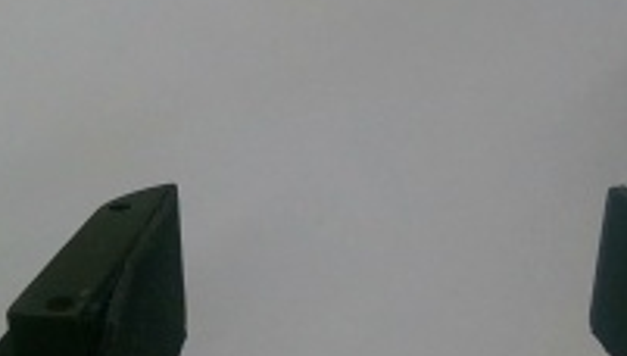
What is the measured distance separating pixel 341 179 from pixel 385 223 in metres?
0.026

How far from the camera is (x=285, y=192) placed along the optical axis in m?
0.269

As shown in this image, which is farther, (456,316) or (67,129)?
(67,129)

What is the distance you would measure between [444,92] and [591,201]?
0.083 meters

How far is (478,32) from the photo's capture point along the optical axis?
355 mm

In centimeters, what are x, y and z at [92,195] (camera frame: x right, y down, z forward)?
(-8.2, 0.7, 25.2)

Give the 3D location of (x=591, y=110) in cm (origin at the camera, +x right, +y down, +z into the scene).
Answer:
(13.7, -3.3, 33.4)

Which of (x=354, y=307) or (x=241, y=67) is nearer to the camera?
(x=354, y=307)

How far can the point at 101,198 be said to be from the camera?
25.2 cm

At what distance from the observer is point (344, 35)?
0.333 meters

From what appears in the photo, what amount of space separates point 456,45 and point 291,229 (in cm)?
14.6

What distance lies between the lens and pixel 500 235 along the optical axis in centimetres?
27.6

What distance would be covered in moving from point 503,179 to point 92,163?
6.74 inches

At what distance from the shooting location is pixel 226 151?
0.907ft

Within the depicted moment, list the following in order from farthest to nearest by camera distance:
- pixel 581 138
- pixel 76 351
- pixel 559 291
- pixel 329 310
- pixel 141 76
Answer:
pixel 581 138 > pixel 141 76 > pixel 559 291 > pixel 329 310 > pixel 76 351

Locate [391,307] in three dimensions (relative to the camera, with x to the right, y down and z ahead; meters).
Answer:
(0.029, 0.048, 0.246)

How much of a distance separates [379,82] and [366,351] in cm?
13.4

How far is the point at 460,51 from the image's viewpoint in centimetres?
34.3

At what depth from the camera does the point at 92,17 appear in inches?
12.17

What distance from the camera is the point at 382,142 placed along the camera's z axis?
0.295m

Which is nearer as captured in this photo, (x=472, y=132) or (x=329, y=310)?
(x=329, y=310)

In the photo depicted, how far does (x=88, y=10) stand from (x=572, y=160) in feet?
0.754

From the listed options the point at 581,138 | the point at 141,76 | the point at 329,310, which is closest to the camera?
the point at 329,310
